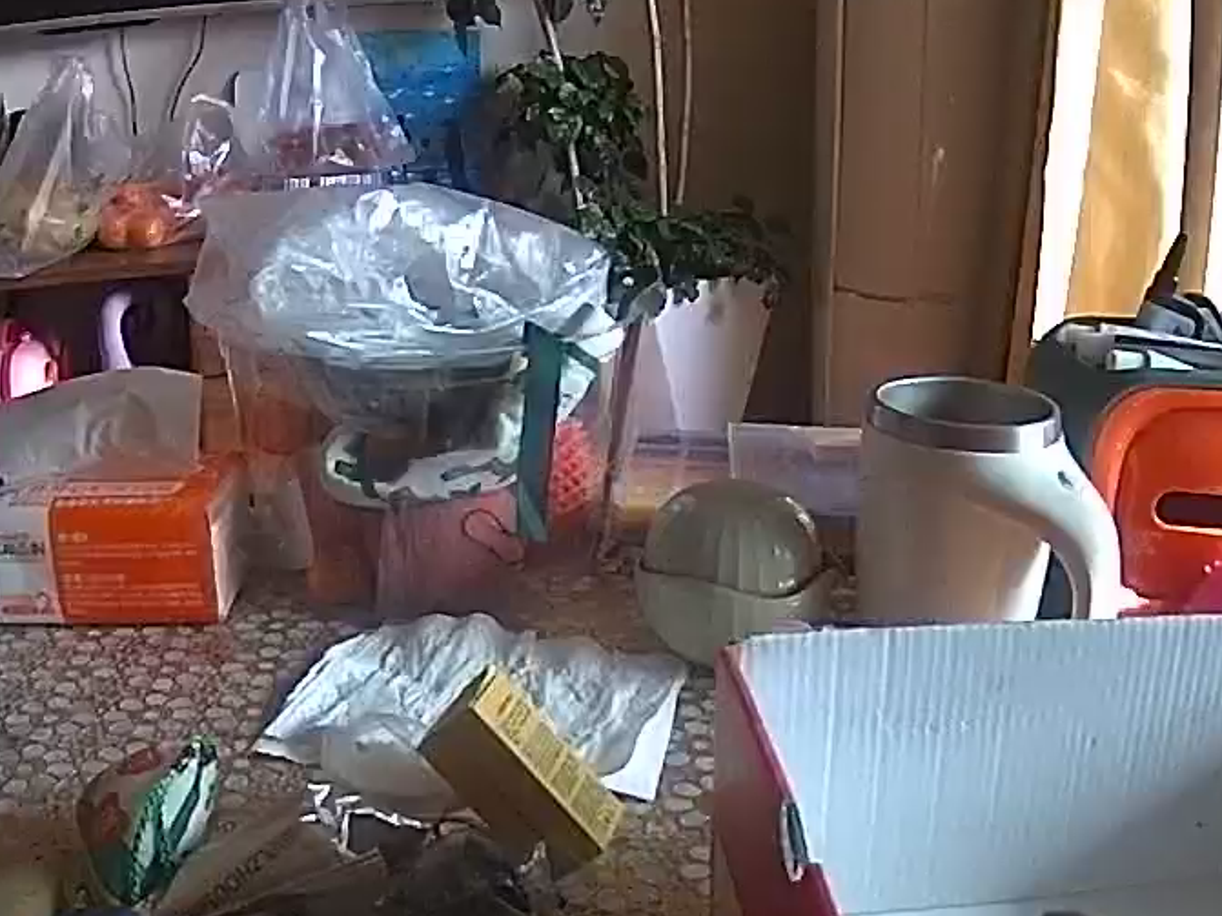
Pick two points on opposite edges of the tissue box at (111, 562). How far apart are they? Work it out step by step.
True size ~ 7.6 cm
Endpoints: (111, 476), (111, 623)
Size in pixels = 623 - 476 = 147 px
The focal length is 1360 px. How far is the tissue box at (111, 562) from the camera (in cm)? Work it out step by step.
Depth = focal length * true size / size in pixels = 1360 * 7.6 / 147 = 70.3 cm
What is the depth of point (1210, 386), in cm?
59.1
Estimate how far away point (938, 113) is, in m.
1.740
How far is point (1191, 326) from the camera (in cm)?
66.6
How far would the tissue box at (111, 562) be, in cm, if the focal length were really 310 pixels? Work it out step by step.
Depth = focal length * true size / size in pixels = 310 * 7.6 / 147 = 16.0 cm
